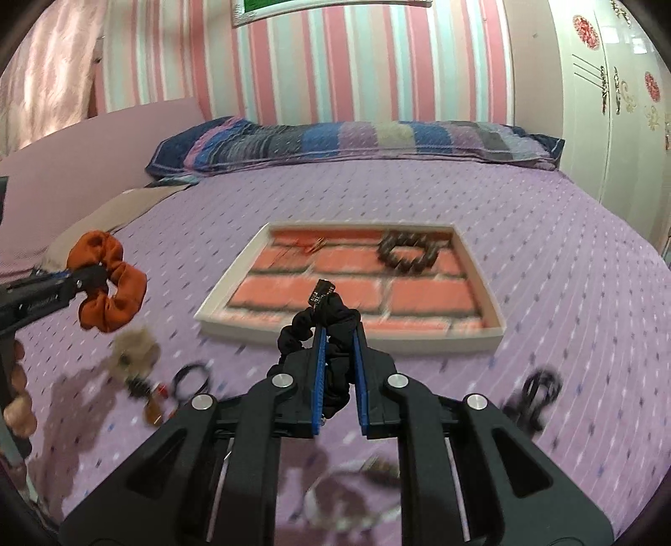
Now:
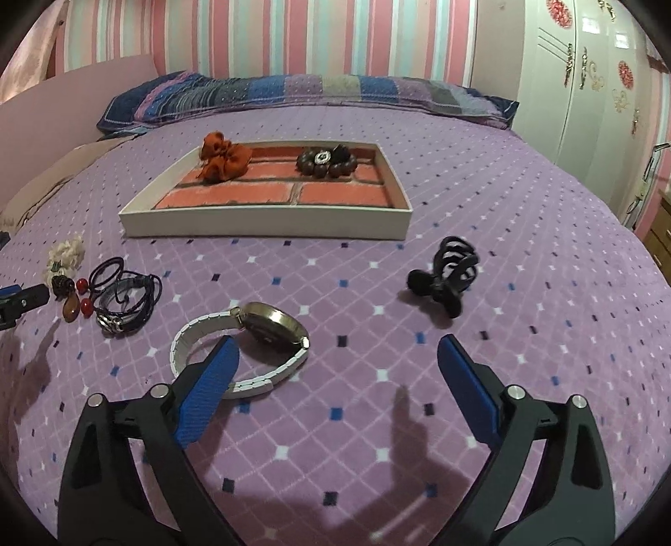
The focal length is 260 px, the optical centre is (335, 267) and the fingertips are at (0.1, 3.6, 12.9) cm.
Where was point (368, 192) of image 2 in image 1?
[454, 291]
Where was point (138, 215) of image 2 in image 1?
[222, 322]
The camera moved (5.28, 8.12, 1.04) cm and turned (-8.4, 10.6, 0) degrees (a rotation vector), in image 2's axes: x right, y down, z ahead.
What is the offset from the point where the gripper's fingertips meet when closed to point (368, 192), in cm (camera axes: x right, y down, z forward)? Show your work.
Same point in image 1: (454, 291)
Lens distortion: too large to triangulate
Depth by eye ≈ 33.1 cm
Right of the camera ≈ 4.4 cm
Down from the camera ≈ -9.9 cm
Offset = (right, down, depth) − fingertips = (4.4, -9.9, 33.1) − (0.1, 3.6, 12.9) = (4.3, -13.5, 20.2) cm
Between the fingers? no
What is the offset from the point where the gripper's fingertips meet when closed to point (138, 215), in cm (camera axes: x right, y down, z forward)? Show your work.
Same point in image 1: (222, 322)
Lens distortion: too large to triangulate
Depth by eye ≈ 22.6 cm
Right of the camera ≈ -22.2 cm
Down from the camera ≈ -5.8 cm
Offset = (right, down, depth) − fingertips = (-22.2, -5.8, 22.6) − (0.1, 3.6, 12.9) = (-22.3, -9.4, 9.7) cm
Between the fingers? no
